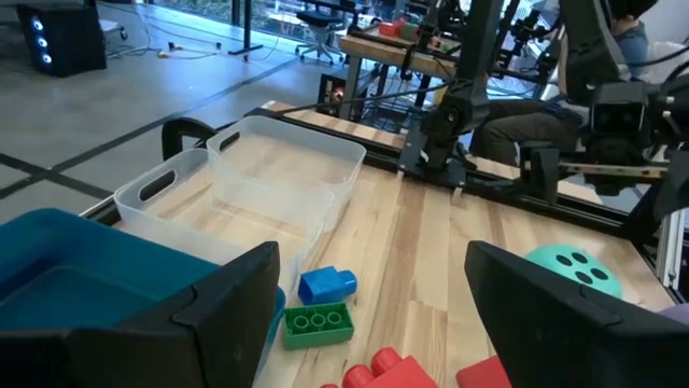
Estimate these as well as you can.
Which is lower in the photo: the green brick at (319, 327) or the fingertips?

the green brick at (319, 327)

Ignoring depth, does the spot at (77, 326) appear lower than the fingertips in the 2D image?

yes

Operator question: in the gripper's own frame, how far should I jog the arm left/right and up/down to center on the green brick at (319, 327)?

left by 1.4 inches, down by 6.6 inches

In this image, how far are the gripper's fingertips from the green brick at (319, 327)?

approx. 9.4 inches

